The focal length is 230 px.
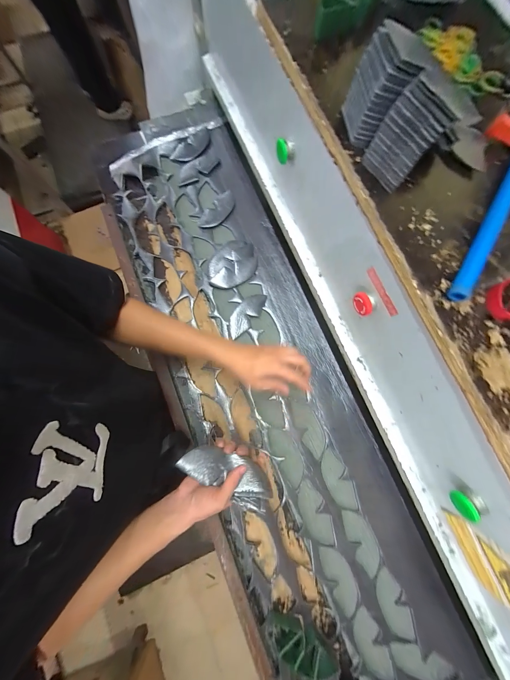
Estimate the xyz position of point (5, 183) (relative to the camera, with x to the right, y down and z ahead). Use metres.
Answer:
(-1.810, -1.133, 1.691)

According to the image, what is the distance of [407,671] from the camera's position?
1.541 ft

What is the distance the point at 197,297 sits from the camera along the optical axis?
61.8 cm

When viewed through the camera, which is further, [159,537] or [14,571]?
[159,537]

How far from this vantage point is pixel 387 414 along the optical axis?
468 millimetres

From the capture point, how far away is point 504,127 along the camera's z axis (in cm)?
32.1

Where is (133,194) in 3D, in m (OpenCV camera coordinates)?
(-0.365, -0.438, 0.700)

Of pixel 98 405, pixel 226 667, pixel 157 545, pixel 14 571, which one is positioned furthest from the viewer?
pixel 226 667

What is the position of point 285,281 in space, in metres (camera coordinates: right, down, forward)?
(0.082, -0.158, 0.629)

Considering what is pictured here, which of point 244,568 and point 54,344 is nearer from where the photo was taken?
point 54,344

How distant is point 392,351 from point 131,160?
925 millimetres

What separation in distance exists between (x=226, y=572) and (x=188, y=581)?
1368mm

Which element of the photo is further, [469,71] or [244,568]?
[244,568]

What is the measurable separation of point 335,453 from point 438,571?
302mm

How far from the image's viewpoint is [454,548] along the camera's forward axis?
0.425 m

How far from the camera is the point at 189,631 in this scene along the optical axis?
52.22 inches

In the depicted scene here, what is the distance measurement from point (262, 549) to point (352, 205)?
0.694m

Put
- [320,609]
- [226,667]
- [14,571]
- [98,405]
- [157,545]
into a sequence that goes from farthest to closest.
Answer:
[226,667] > [320,609] > [157,545] > [98,405] > [14,571]

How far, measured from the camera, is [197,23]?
705 millimetres

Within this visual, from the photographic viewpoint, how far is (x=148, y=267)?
0.638 m

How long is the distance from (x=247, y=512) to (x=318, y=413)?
0.273 m

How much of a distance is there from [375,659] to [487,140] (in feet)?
3.103

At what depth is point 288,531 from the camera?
0.520 m
